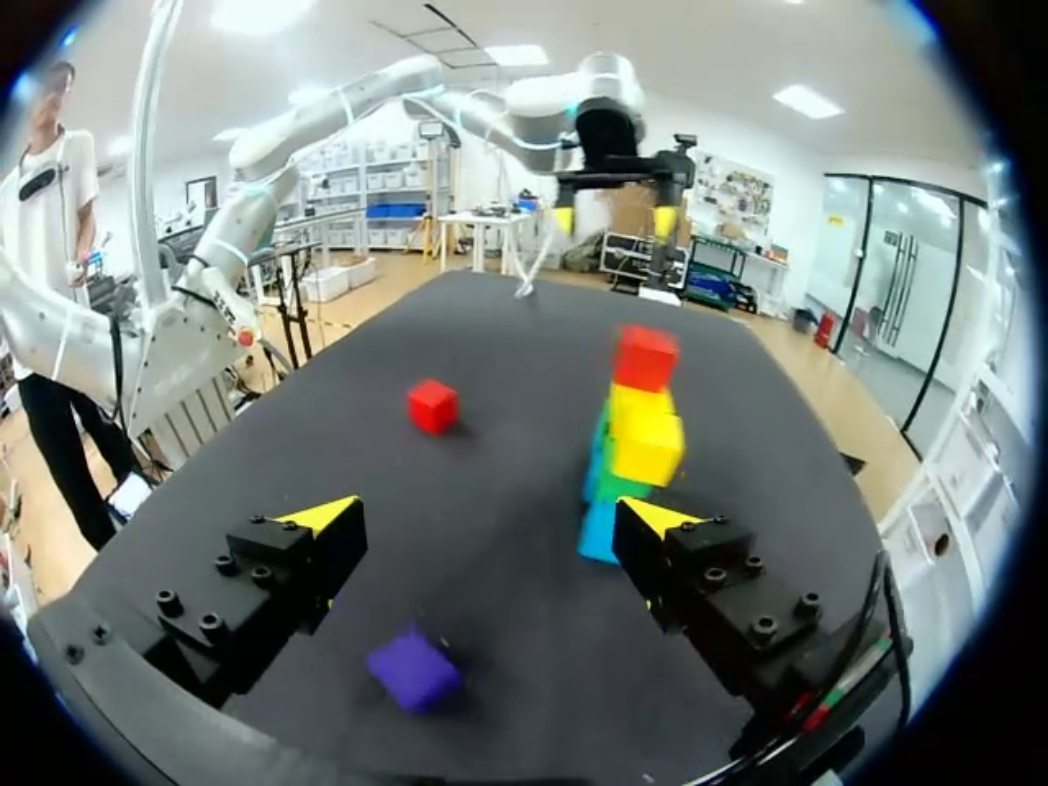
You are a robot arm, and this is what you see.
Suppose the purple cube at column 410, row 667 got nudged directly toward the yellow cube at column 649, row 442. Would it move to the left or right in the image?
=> right
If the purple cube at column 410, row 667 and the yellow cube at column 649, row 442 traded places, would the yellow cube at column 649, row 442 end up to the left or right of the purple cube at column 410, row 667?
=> left
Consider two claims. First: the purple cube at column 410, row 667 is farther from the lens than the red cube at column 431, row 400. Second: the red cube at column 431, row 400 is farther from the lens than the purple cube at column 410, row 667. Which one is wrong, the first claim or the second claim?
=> the first claim
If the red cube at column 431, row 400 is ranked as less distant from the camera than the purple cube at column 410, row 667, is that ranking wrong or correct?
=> wrong
